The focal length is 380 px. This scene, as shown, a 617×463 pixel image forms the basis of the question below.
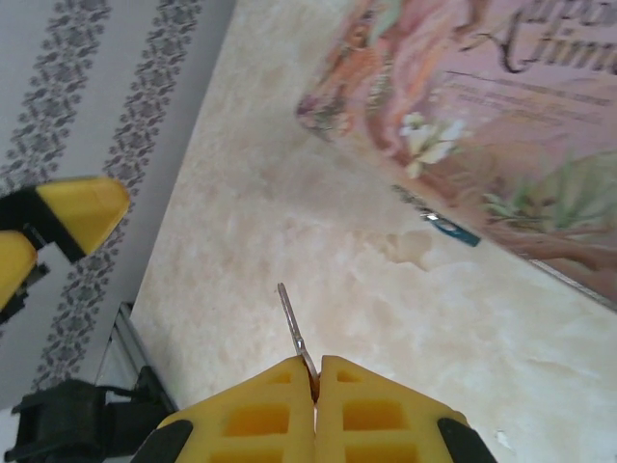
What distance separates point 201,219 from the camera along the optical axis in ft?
1.809

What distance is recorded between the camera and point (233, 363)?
1.327ft

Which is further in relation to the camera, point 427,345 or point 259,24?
point 259,24

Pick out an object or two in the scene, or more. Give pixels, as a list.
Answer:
- key (294, 329)

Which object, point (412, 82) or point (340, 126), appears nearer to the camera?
point (412, 82)

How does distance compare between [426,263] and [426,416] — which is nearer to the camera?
[426,416]

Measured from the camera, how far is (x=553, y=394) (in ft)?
0.620

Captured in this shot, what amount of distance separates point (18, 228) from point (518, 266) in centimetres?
32.4

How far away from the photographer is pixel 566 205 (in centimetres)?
12.9

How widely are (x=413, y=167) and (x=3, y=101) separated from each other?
662 mm

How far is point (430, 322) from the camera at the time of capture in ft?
0.815

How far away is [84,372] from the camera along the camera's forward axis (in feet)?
2.381

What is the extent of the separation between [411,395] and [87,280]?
29.71 inches

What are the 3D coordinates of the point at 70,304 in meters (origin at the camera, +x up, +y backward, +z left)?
(-0.125, -0.686, 0.434)

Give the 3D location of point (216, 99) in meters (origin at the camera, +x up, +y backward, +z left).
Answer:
(0.225, -0.626, 0.153)

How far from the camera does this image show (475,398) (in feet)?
0.708

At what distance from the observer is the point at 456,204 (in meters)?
0.160

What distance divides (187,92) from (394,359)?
650 millimetres
